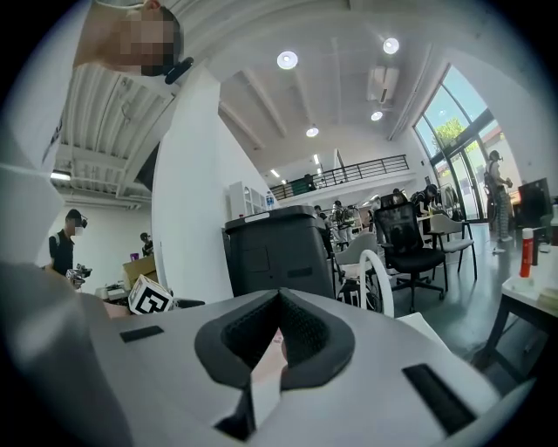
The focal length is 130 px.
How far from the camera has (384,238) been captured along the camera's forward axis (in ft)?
4.152

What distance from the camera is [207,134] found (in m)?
0.646

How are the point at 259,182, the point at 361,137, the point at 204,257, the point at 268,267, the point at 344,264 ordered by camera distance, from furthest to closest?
the point at 361,137
the point at 259,182
the point at 344,264
the point at 268,267
the point at 204,257

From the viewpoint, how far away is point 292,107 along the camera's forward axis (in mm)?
4168

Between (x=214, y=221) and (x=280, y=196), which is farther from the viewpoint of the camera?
(x=280, y=196)

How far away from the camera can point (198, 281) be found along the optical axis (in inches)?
19.33

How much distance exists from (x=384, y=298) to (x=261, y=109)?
6017mm

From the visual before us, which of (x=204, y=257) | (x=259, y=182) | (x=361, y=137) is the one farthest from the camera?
(x=361, y=137)

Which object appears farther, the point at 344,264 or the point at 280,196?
the point at 280,196

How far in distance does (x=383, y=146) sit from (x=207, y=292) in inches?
293.49

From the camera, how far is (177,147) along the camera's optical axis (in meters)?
0.500

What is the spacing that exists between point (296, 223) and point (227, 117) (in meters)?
5.488

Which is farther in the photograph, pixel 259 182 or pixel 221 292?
pixel 259 182

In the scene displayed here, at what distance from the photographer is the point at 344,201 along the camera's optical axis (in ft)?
18.820

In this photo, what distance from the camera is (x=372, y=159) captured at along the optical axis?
486.1cm

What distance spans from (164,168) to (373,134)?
23.956ft

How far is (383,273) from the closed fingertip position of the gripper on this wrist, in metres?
0.181

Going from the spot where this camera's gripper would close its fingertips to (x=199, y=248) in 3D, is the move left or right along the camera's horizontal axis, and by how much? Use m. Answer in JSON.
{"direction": "left", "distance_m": 0.355}

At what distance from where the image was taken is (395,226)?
1.223m

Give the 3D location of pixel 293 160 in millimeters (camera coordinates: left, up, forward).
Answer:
(-602, 3073, 5907)

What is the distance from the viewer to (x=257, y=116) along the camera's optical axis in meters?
4.320

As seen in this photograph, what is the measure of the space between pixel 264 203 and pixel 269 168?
4.244 m

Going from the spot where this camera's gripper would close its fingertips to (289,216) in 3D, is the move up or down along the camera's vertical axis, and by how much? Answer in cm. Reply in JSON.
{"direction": "up", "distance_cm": 9.1}

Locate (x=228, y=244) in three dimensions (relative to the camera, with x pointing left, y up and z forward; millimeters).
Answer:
(308, -120, 748)

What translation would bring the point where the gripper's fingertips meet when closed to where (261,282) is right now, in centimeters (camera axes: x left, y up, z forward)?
(8.9, -24.2, 53.1)

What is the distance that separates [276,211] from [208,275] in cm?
42.7

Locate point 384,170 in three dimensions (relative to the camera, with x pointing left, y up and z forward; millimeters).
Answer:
(-4510, 2338, 4606)
